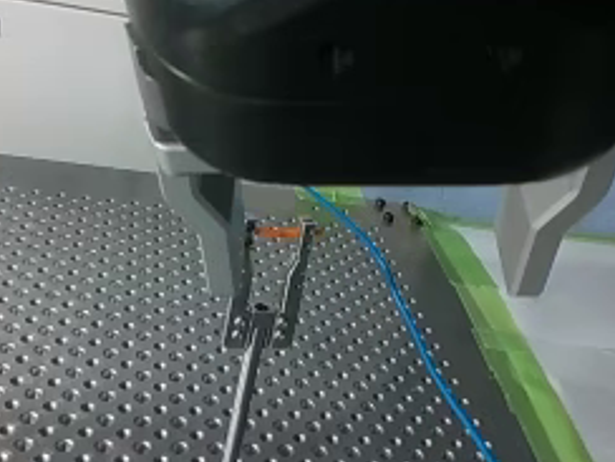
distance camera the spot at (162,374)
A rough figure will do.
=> Approximately 470 millimetres
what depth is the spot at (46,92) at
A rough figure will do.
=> Approximately 1118 millimetres
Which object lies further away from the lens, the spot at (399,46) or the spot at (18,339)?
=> The spot at (18,339)
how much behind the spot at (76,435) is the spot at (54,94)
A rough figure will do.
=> Approximately 711 millimetres
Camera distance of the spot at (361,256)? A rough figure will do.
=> Approximately 662 millimetres
